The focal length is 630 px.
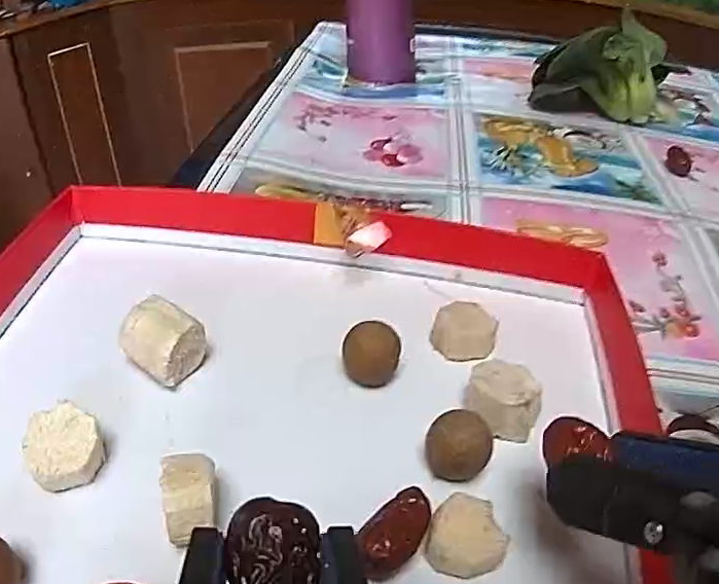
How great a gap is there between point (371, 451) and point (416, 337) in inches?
2.53

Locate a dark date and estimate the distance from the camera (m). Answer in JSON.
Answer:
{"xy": [271, 562], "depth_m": 0.106}

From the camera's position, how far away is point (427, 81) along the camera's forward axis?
1.831ft

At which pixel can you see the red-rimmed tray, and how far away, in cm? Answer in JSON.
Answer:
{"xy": [624, 339], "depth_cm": 23.4}

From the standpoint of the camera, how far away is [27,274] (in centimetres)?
25.7

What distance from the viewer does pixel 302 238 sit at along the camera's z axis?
29.2cm

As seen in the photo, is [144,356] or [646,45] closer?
[144,356]

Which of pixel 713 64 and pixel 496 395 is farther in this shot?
pixel 713 64

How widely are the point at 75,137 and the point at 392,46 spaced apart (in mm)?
1106

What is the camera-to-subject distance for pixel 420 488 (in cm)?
18.0

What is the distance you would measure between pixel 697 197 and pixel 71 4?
1344mm

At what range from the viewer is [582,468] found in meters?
0.15

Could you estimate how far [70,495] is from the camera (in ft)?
0.59

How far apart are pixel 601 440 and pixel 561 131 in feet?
1.17

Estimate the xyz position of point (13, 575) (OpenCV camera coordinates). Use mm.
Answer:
(-95, 77, 143)

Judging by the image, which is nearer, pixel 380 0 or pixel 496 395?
pixel 496 395

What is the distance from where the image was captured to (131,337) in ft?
0.70

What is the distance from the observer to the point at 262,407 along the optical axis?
0.22 meters

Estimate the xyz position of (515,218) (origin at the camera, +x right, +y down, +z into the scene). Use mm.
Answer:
(90, -43, 354)
